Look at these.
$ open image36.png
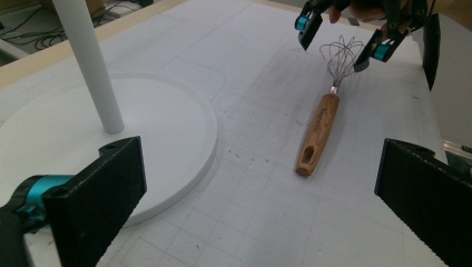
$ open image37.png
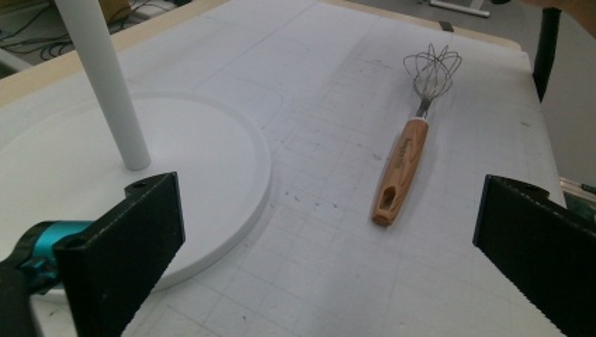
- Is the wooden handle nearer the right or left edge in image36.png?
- Right.
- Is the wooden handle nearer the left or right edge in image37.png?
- Right.
